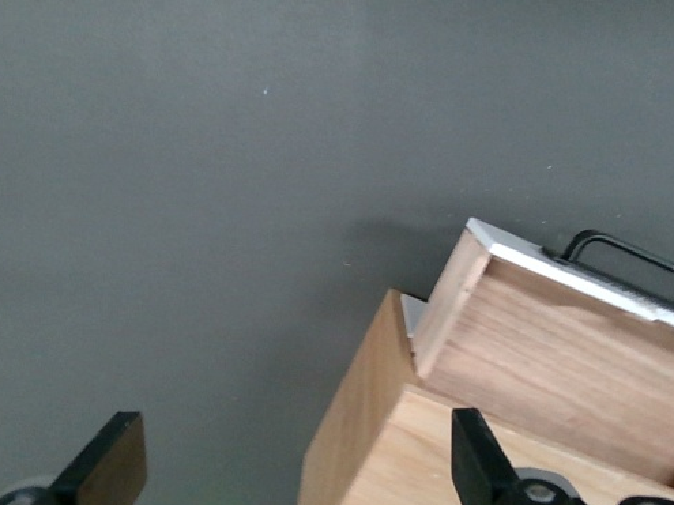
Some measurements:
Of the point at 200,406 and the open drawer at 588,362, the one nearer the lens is the open drawer at 588,362.
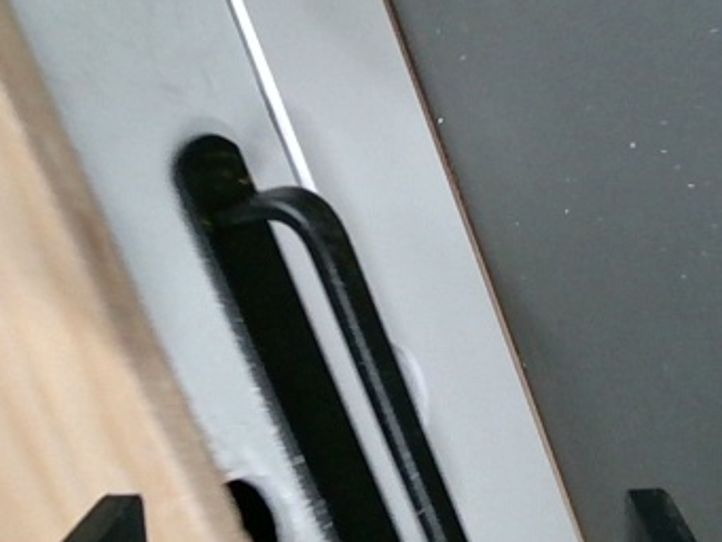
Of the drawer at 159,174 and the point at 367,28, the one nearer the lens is the drawer at 159,174.
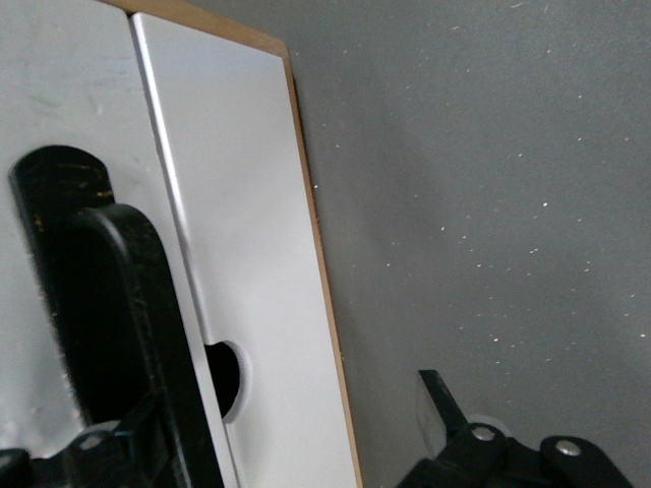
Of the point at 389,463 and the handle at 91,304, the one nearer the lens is the handle at 91,304.
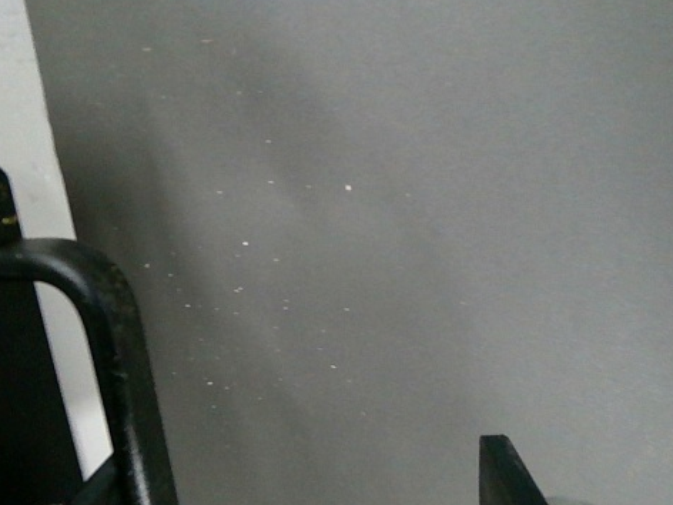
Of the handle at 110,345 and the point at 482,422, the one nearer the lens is the handle at 110,345.
